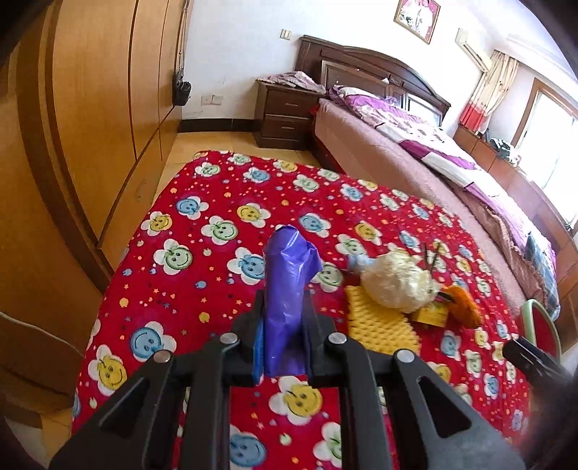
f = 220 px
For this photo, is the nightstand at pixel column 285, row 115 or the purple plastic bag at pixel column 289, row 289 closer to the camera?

The purple plastic bag

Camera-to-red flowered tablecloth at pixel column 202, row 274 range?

0.188 meters

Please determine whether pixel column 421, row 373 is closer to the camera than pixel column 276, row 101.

Yep

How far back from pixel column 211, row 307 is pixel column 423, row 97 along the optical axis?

1.654 meters

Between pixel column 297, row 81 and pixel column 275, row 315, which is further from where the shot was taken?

Pixel column 297, row 81

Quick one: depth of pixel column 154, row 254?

0.186 meters

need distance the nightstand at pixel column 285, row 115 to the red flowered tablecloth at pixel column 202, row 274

1.605 meters

